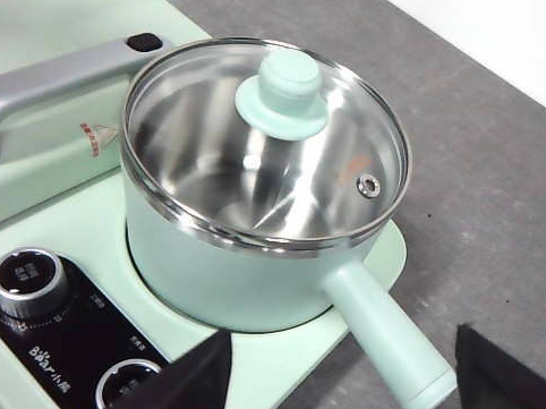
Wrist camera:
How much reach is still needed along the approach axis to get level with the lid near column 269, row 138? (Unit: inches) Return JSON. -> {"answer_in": 6}
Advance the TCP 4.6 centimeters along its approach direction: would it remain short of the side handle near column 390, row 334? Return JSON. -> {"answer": true}
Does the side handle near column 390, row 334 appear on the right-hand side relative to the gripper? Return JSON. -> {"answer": true}
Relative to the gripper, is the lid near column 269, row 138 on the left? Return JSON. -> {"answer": true}
